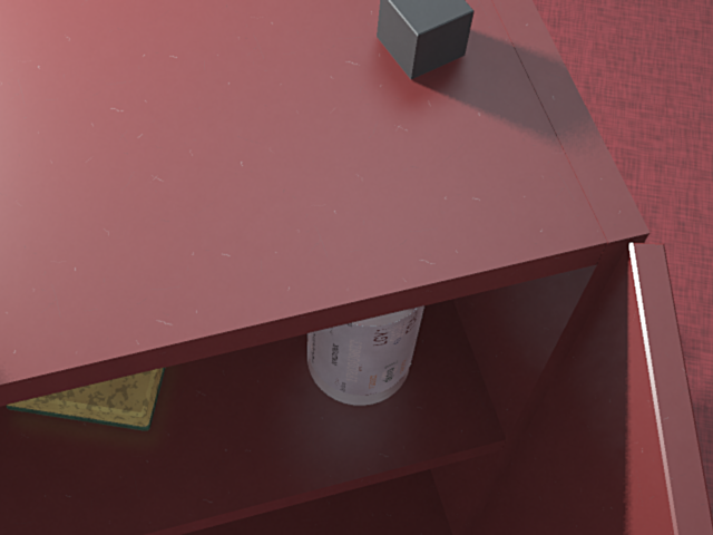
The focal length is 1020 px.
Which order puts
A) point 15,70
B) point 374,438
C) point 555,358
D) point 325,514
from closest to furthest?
point 15,70
point 555,358
point 374,438
point 325,514

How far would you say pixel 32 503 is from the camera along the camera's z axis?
0.565 m

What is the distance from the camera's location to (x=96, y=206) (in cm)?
40.3

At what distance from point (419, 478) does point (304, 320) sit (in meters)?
0.455

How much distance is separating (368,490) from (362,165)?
0.445 metres

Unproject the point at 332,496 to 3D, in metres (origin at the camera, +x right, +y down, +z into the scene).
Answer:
(-0.019, 0.180, 0.804)

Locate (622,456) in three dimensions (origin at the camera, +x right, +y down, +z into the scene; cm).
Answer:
(10.5, 7.5, 41.1)

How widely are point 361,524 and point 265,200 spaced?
0.448 meters

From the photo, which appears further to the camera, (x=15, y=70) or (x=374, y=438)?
(x=374, y=438)

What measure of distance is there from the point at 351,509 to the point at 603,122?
0.474 m

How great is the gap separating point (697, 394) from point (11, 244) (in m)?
0.660

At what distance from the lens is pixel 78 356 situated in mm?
371

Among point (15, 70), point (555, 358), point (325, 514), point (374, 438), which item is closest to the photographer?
point (15, 70)

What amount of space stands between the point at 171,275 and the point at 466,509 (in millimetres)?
411

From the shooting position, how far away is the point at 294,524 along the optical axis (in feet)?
2.595

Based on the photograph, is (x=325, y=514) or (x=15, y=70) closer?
(x=15, y=70)

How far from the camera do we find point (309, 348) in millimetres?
592

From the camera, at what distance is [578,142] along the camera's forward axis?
431 mm

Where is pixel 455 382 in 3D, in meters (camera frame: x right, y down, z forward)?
(0.059, 0.069, 0.616)

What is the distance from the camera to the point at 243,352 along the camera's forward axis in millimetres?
618

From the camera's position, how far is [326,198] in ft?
1.348

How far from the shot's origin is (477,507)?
71.9cm

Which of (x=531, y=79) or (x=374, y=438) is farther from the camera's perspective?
(x=374, y=438)
